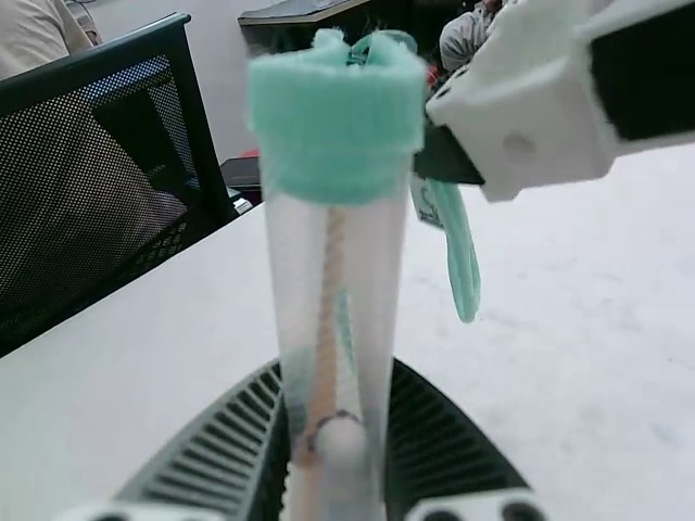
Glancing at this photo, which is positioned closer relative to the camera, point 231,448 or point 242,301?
point 231,448

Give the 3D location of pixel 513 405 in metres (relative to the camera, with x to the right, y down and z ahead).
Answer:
(0.088, 0.073, 0.263)

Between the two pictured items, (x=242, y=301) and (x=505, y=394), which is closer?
(x=505, y=394)

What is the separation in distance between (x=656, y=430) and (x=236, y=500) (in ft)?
0.72

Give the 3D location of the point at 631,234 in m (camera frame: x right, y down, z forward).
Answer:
(0.192, -0.022, 0.333)

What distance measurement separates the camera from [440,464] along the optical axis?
0.295 feet

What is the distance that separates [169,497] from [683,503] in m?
0.21

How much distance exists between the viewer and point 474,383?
0.28m

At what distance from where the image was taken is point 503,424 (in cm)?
25.6

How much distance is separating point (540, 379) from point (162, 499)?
0.23 meters

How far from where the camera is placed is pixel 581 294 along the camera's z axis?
1.011ft

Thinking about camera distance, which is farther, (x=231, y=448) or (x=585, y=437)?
(x=585, y=437)

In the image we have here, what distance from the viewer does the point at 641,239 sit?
1.071 feet

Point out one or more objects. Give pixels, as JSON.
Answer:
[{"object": "teal strap", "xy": [457, 255]}, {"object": "thin orange stick", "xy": [326, 315]}, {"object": "pouch", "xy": [338, 271]}]

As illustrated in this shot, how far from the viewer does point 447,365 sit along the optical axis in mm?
298

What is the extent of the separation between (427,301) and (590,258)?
0.364 feet

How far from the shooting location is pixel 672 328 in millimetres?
268

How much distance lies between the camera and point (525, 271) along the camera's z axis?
13.35 inches
